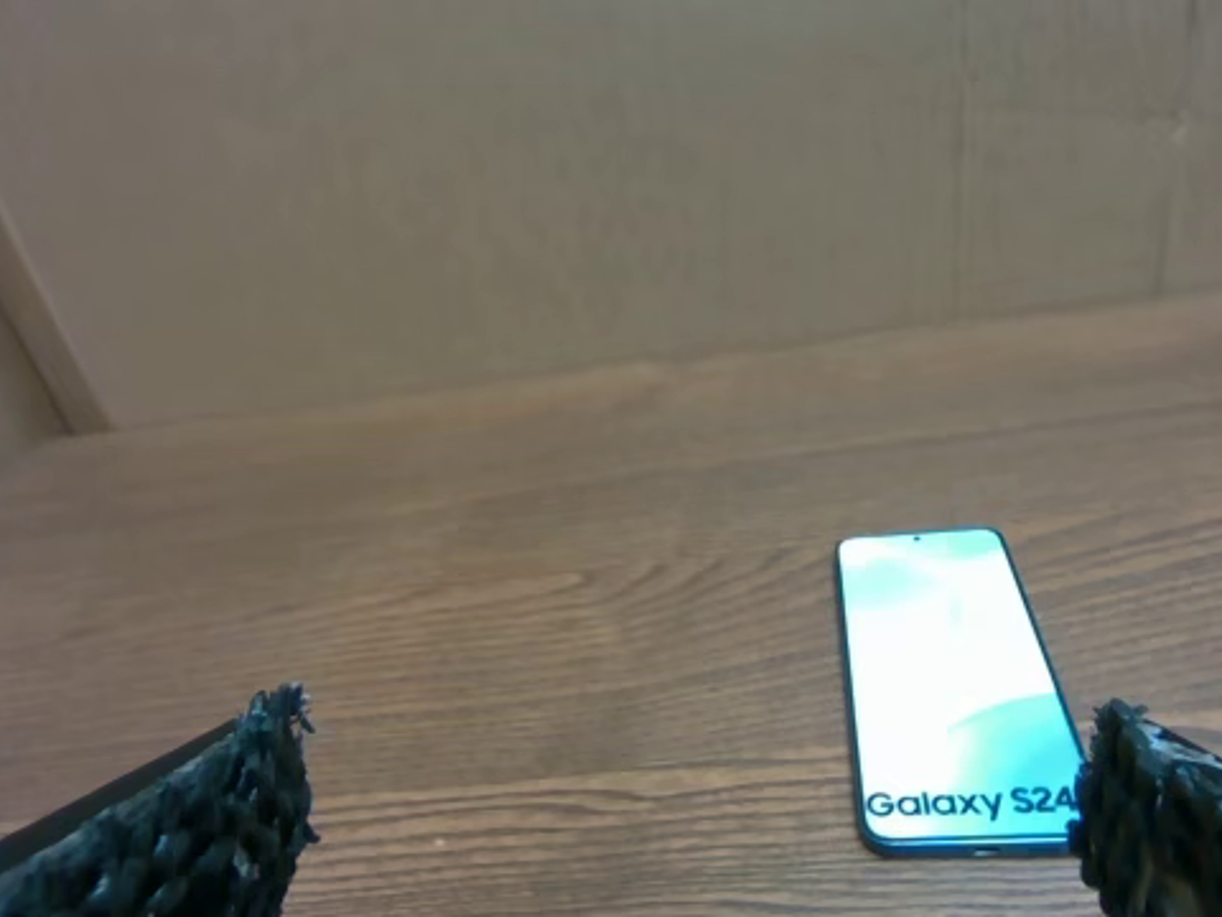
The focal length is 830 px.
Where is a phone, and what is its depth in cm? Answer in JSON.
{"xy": [966, 742], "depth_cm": 28.1}
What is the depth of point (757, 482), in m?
0.454
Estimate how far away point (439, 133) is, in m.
0.530
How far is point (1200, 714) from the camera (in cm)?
28.7
